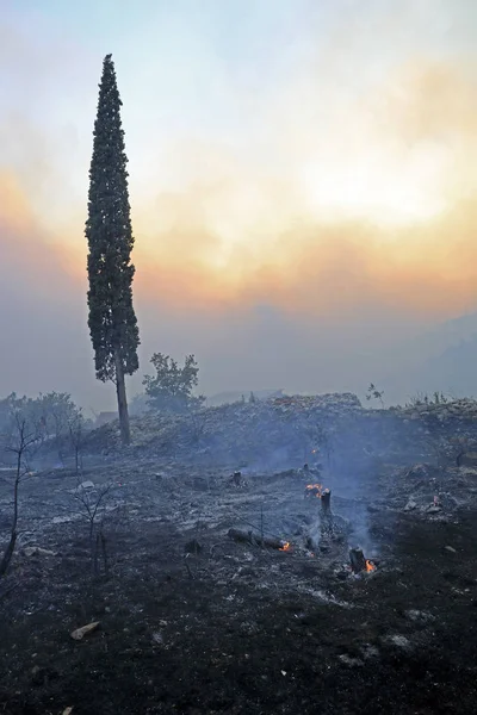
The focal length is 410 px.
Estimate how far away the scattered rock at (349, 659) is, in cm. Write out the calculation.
Edge pixels: (337, 657), (363, 664)
Real span ≈ 34.2 cm
Span in the image = √((363 - 337)² + (664 - 657)²) = 27 px
Depth = focal length · real span / span in the image = 410 · 34.2 / 27 = 519.3 cm
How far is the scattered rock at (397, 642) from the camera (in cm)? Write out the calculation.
Edge pixels: (384, 639), (410, 646)
Real span ≈ 37.5 cm
Span in the image = √((410 - 384)² + (646 - 639)²) = 27 px
Depth = focal length · real span / span in the image = 410 · 37.5 / 27 = 569.4 cm
